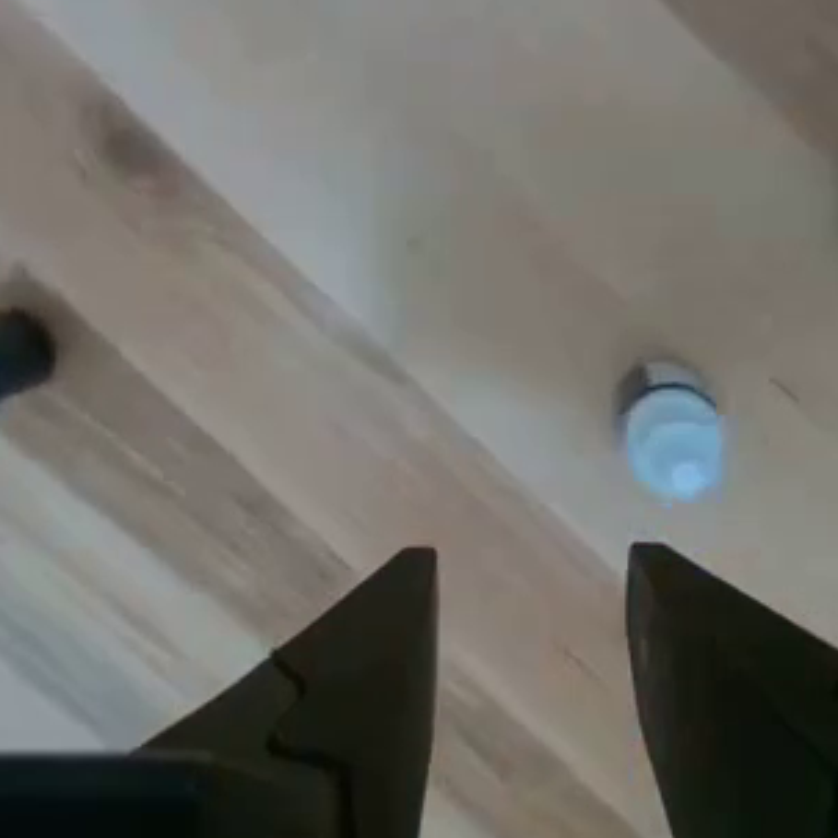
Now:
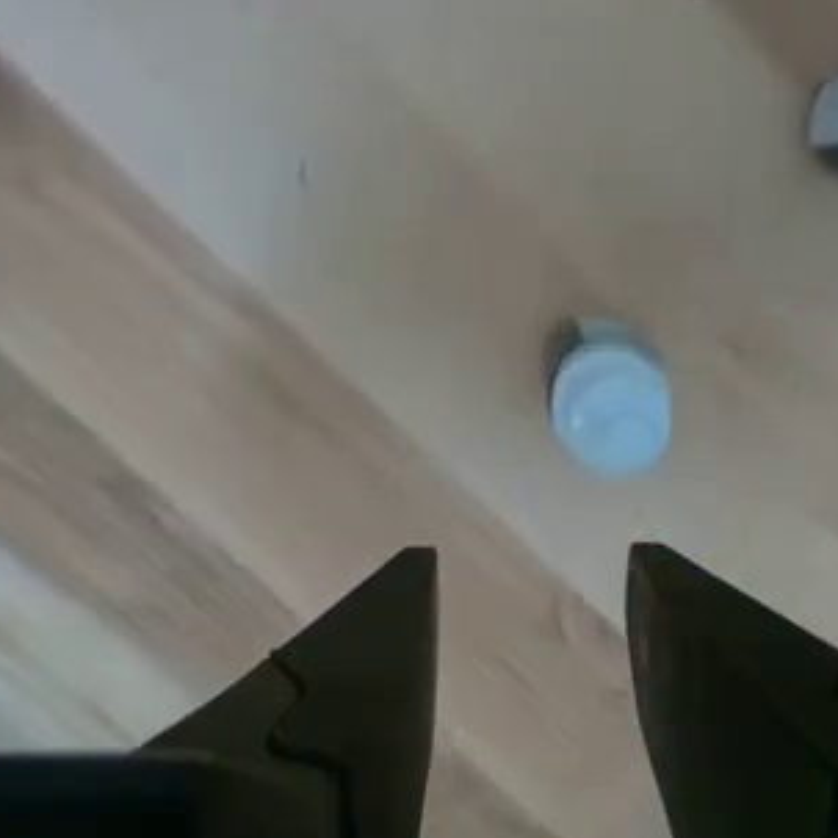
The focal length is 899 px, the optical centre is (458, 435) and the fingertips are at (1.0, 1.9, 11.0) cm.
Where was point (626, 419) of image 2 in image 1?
[689, 450]
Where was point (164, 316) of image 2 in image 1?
[293, 357]
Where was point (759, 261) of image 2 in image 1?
[805, 315]
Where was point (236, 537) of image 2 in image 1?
[352, 550]
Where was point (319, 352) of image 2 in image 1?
[424, 389]
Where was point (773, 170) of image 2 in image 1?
[816, 238]
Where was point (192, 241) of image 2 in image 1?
[318, 295]
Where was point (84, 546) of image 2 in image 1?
[225, 555]
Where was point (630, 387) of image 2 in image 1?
[691, 423]
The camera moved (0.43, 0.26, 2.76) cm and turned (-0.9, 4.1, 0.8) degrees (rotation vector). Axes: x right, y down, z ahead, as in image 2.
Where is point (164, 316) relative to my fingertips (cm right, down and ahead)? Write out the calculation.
In image 1: (293, 357)
Lens distortion: small
With the camera's turn undone = (293, 357) rotated by (0.9, -4.1, -0.8) degrees = (224, 344)
Shift in x = 224 - 164 = 60 px
Pixels from centre = 224 - 458 = -234 px
Depth = (focal length * move right - pixels from centre * move ahead) / shift = (899 * 0.43 - (-234) * 2.76) / 60 = (386.57 - (-645.84)) / 60 = 1032.41 / 60 = 17.2 cm
Right of the camera = (x - centre x) * depth / focal length = (164 - 458) * 17.2 / 899 = -5.6 cm
Down from the camera = (y - centre y) * depth / focal length = (316 - 435) * 17.2 / 899 = -2.3 cm
Offset = (right, down, depth) - fingertips = (-5.6, -2.3, 17.2) - (1.0, 1.9, 11.0) = (-6.6, -4.2, 6.2) cm
If I closed now, would that point be between the fingertips? no
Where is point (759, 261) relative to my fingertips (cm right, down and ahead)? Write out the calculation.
In image 1: (805, 315)
Lens distortion: small
With the camera's turn undone = (805, 315) rotated by (0.9, -4.1, -0.8) degrees = (732, 299)
Shift in y = 299 - 261 = 38 px
Pixels from centre = 299 - 435 = -136 px
Depth = (focal length * move down - pixels from centre * move ahead) / shift = (899 * 0.26 - (-136) * 2.76) / 38 = (233.74 - (-375.36)) / 38 = 609.1 / 38 = 16.0 cm
Right of the camera = (x - centre x) * depth / focal length = (759 - 458) * 16.0 / 899 = 5.4 cm
Down from the camera = (y - centre y) * depth / focal length = (261 - 435) * 16.0 / 899 = -3.1 cm
Offset = (right, down, depth) - fingertips = (5.4, -3.1, 16.0) - (1.0, 1.9, 11.0) = (4.4, -5.0, 5.0) cm
If I closed now, would that point be between the fingertips? no
